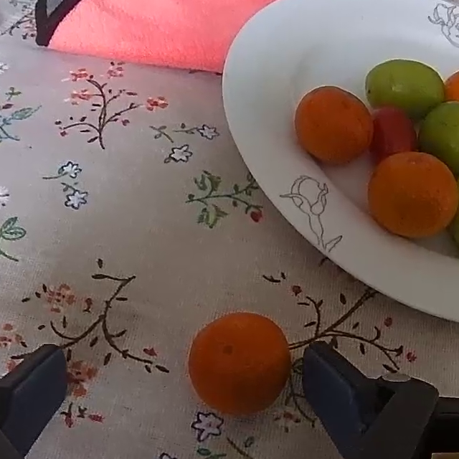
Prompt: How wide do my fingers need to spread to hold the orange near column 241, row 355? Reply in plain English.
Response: It measures about 0.029 m.

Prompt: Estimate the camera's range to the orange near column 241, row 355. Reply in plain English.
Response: That's 0.143 m.

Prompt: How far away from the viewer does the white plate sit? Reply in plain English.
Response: Estimated at 0.247 m.

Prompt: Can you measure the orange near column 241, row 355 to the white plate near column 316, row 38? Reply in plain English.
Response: roughly 0.171 m

